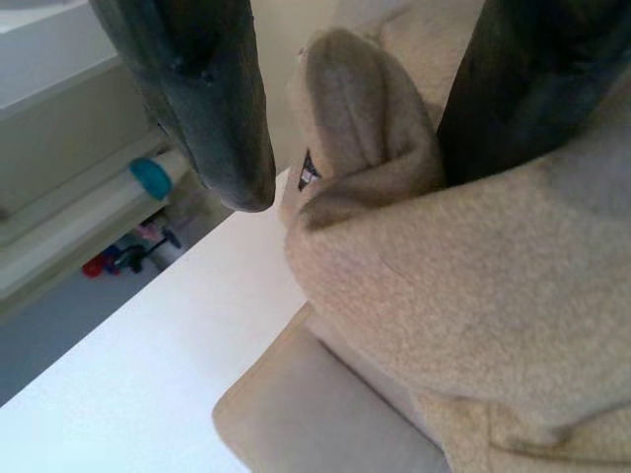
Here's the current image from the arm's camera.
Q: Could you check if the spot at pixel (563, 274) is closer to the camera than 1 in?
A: no
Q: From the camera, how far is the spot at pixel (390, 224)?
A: 7.2 cm
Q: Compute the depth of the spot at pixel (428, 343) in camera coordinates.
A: 7.3 cm
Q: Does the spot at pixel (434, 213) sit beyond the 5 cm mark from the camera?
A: yes
